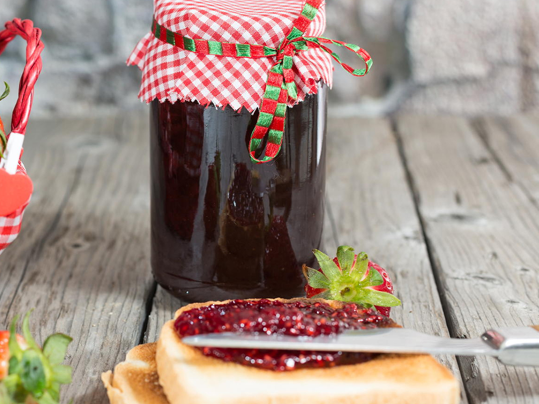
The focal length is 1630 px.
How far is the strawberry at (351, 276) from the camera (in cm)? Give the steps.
Edges: (305, 277), (399, 299)
True span: about 3.7 cm
Apparent span = sqrt((399 - 305)^2 + (299 - 277)^2) = 97 px
Distance = focal length * true span / apparent span = 1630 * 3.7 / 97 = 62.2 cm
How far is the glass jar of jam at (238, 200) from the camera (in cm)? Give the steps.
Edges: (231, 108), (231, 299)
True span: about 7.6 cm
Apparent span = 299 - 108 = 191 px
Distance = focal length * true span / apparent span = 1630 * 7.6 / 191 = 64.9 cm
